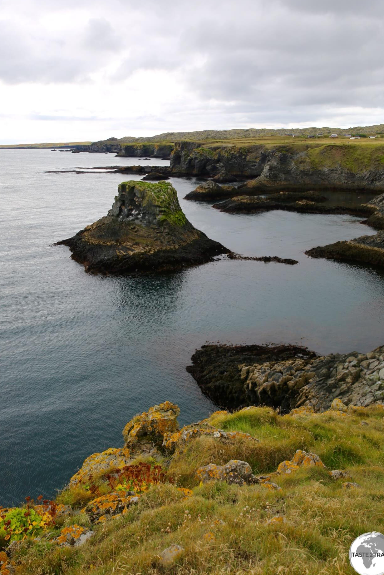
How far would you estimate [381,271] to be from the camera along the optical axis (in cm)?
4627

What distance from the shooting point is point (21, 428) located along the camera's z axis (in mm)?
20937

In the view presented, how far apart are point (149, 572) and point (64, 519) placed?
157 inches

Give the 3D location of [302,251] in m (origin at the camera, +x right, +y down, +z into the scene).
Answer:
(16.59, -5.43, 55.62)

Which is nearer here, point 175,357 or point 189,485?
point 189,485

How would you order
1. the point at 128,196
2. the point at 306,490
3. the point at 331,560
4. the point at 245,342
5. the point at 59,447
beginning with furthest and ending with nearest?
the point at 128,196, the point at 245,342, the point at 59,447, the point at 306,490, the point at 331,560

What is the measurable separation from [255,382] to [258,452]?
12628 mm

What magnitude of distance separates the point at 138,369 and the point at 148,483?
16.7 metres

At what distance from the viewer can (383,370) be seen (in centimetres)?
2093

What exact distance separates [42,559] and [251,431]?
849 centimetres

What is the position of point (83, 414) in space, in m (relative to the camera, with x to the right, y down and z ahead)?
(-6.29, 7.36, 22.00)

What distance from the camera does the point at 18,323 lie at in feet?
108

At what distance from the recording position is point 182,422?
21.7 meters

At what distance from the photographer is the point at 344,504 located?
7220mm

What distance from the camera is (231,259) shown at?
51.9m

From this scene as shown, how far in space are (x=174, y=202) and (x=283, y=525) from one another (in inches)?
2068

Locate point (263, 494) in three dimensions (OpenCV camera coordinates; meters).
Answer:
(1.56, 4.54, 8.36)

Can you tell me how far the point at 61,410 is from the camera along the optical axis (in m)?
22.3

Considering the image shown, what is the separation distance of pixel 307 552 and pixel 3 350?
91.9 feet

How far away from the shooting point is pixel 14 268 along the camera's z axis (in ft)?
155

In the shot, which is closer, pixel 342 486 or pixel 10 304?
pixel 342 486

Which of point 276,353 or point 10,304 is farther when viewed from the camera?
point 10,304

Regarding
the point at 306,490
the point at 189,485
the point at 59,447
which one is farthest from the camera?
the point at 59,447
